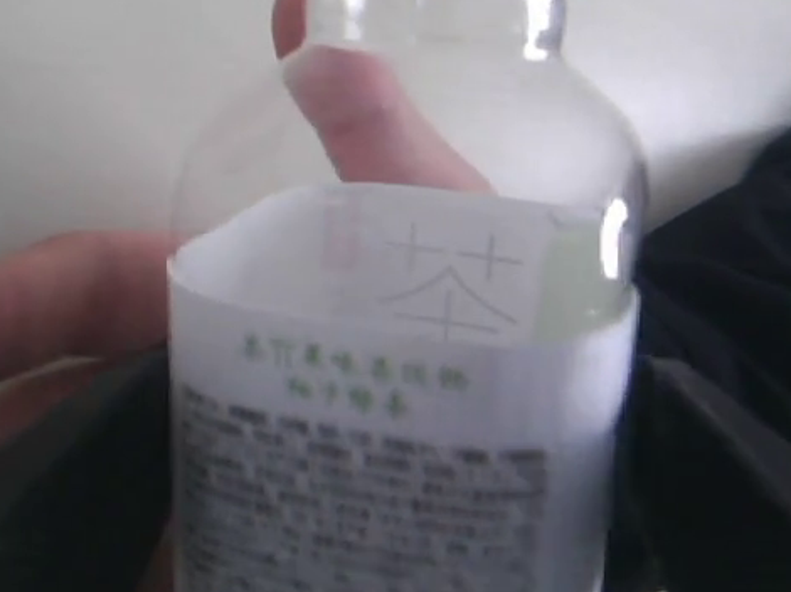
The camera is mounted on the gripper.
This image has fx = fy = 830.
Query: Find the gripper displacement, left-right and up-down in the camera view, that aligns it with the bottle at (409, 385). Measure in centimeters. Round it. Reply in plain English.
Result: Centering the claw on the bottle at (409, 385) means moving it 0 centimeters left and 2 centimeters up.
